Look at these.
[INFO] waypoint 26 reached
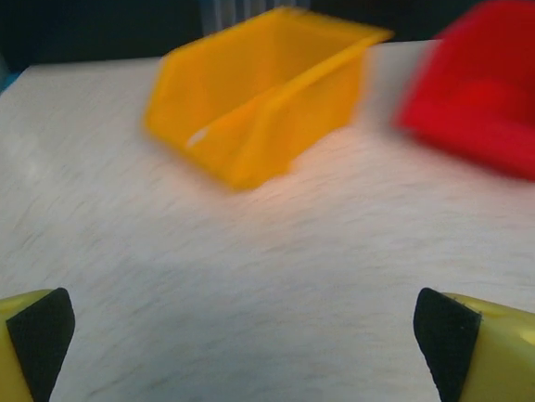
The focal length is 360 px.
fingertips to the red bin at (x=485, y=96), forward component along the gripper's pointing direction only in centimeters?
30.2 centimetres
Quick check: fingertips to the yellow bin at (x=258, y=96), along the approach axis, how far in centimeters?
31.6 centimetres
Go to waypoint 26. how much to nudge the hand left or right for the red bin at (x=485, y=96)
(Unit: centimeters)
right by 24.6 centimetres
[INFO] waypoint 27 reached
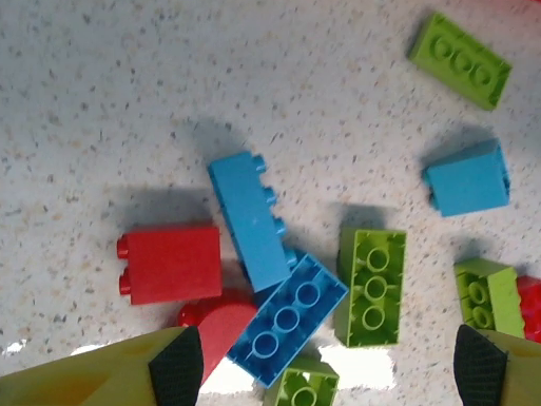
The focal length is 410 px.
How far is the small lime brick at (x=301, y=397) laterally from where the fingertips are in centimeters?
left by 1.5 centimetres
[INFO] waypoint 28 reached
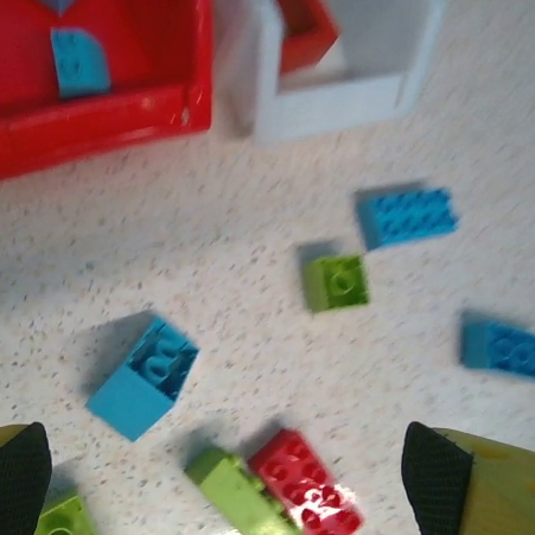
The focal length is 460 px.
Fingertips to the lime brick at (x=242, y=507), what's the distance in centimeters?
15.3 centimetres
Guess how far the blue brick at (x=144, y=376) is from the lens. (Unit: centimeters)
22.5 centimetres
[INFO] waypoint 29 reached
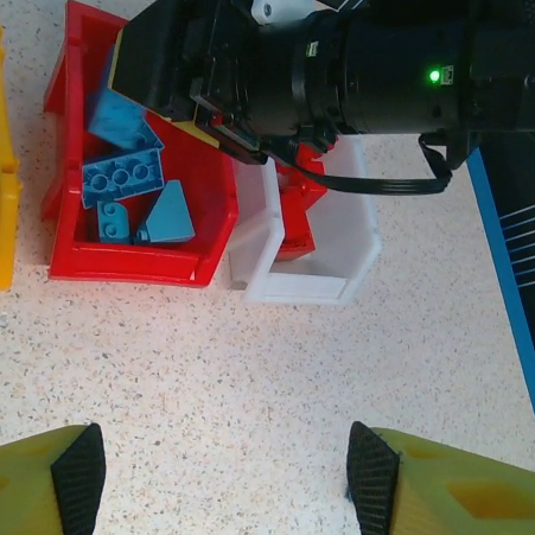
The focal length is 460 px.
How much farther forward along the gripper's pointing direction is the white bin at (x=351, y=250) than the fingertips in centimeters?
32.6 centimetres
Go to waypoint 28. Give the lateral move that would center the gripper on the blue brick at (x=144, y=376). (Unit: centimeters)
left by 4.0 centimetres
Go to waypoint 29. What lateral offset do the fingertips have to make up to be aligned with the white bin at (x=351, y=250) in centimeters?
right by 11.3 centimetres
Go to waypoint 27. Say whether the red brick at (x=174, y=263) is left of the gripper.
yes
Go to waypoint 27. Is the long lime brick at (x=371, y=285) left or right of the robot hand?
right
